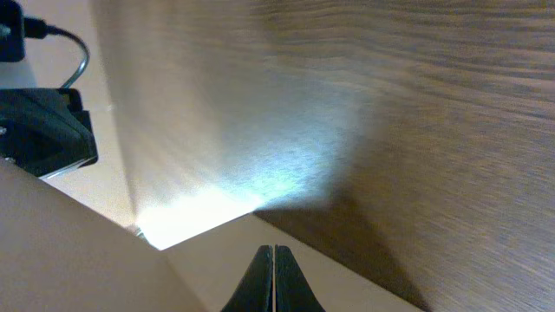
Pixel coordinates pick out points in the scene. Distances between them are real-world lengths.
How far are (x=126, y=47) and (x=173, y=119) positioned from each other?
243 millimetres

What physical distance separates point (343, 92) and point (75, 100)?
22.9 centimetres

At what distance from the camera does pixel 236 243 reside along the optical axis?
0.236 m

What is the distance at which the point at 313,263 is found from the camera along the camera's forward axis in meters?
0.219

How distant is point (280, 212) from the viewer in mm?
267

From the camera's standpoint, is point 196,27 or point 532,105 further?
point 196,27

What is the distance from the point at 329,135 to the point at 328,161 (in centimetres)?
2.0

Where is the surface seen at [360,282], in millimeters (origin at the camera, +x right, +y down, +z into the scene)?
(59, 89, 194)

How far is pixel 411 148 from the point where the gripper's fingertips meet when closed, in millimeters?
104

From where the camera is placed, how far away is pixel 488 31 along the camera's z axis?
11.8 centimetres

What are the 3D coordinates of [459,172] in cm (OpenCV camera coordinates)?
(9.2, 0.9, 13.9)

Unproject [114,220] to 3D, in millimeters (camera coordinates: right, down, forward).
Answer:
(-508, 207, 882)

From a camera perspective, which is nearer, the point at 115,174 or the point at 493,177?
the point at 493,177

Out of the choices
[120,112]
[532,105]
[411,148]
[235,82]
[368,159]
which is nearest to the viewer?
[532,105]

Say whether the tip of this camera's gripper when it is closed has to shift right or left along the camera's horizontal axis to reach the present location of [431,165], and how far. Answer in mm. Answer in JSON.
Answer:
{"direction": "right", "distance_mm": 83}

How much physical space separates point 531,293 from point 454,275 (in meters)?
0.031

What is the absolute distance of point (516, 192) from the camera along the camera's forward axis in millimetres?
123

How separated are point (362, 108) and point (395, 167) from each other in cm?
4.1

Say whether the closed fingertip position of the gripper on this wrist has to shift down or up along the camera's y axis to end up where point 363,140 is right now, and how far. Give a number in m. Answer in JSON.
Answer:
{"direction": "up", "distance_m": 0.044}

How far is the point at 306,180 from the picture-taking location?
0.749 ft

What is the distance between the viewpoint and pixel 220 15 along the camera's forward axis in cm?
27.2

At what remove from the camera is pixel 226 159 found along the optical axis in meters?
0.328

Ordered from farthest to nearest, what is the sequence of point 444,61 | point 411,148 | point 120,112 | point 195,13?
point 120,112 > point 195,13 > point 411,148 > point 444,61

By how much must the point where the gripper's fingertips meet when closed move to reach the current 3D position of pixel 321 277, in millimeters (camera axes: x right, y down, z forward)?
(33, 53, 107)

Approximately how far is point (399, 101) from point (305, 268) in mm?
137

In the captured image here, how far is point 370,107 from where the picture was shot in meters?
0.169

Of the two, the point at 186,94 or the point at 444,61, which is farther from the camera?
the point at 186,94
